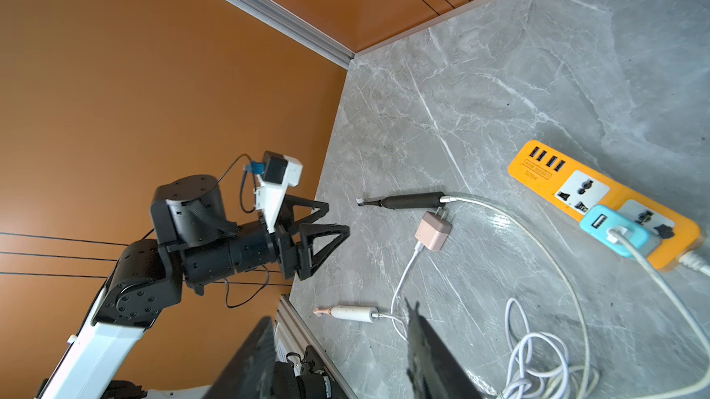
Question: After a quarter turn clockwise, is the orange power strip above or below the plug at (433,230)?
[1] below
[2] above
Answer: [1] below

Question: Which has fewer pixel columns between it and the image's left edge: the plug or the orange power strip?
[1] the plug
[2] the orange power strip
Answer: [1] the plug

